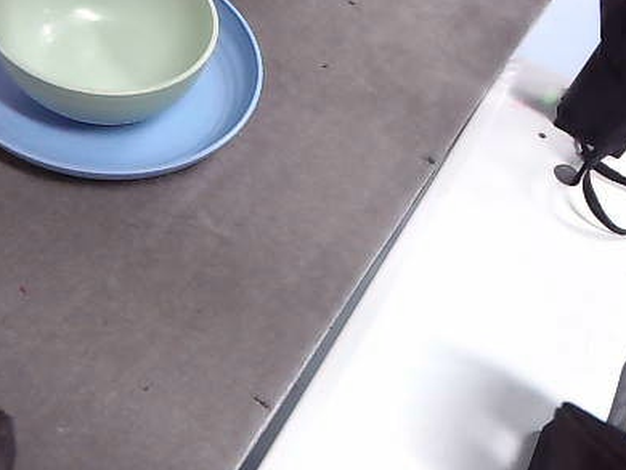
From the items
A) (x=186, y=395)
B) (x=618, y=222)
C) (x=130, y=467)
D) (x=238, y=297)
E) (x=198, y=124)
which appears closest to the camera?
(x=130, y=467)

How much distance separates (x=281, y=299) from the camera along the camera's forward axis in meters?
0.419

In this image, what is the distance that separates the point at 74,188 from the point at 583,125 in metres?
0.359

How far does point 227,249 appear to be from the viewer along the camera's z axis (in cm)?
42.9

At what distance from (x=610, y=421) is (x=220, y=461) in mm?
218

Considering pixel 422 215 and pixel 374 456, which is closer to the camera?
pixel 374 456

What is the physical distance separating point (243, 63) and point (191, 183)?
10.1cm

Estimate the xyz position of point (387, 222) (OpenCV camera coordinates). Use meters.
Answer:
(0.048, -0.008, 0.472)

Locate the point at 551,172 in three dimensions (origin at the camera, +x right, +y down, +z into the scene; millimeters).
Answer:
(171, -45, 534)

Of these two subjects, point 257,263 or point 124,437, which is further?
point 257,263

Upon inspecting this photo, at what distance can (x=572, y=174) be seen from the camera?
0.536 meters

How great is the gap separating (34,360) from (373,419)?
0.587 feet

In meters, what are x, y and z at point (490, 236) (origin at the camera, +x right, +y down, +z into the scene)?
(0.117, 0.001, 0.485)

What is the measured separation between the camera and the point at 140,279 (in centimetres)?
40.3

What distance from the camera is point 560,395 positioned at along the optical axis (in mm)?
429

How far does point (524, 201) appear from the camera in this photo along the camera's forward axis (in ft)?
1.677

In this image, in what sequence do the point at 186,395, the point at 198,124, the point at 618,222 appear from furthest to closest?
the point at 618,222, the point at 198,124, the point at 186,395

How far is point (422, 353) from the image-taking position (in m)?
0.422

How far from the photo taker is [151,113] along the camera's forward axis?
43.7 centimetres

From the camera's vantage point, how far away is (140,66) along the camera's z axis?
0.481 m

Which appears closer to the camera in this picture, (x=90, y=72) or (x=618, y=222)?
(x=90, y=72)

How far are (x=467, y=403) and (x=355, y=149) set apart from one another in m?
0.187

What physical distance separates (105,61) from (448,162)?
0.800 feet
